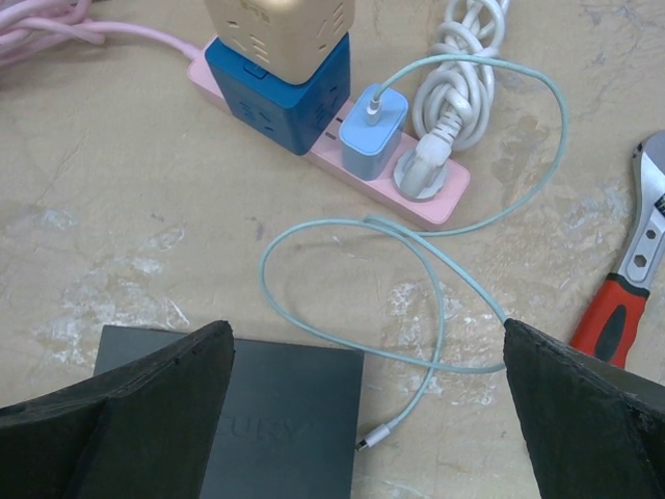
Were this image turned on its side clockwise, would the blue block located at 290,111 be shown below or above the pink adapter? above
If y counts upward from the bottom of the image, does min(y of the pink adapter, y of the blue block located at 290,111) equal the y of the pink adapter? yes
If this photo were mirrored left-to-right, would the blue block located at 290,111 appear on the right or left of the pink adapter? right
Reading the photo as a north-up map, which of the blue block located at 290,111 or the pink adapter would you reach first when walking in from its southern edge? the pink adapter
